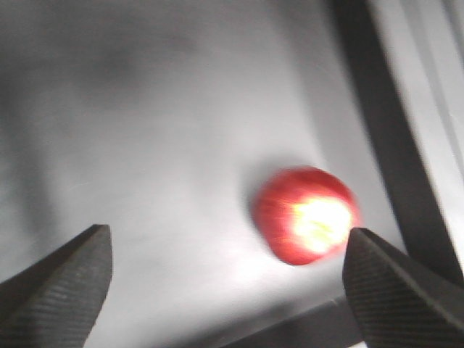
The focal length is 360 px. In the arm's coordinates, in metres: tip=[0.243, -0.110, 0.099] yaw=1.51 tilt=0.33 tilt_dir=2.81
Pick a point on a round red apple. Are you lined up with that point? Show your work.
Round red apple: pixel (305, 210)
Where the gripper would land: (207, 182)
Offset right in the picture ≈ 0.062 m
Offset up in the picture ≈ -0.008 m
Picture right, in the arm's axes = (cos(yaw), sin(yaw)) = (cos(1.51), sin(1.51)) = (0.061, 0.998)
Picture up, in the arm's axes = (-sin(yaw), cos(yaw)) = (-0.998, 0.061)
Move = offset right · picture right + offset up · picture up = 0.062 · (0.061, 0.998) + (-0.008) · (-0.998, 0.061) = (0.012, 0.061) m
Target = tip + move = (0.243, -0.110) + (0.012, 0.061) = (0.255, -0.049) m
Length of the move = √(0.012² + 0.061²) = 0.062 m
Lined up (within 0.02 m)? 0.062 ≥ 0.02, so no
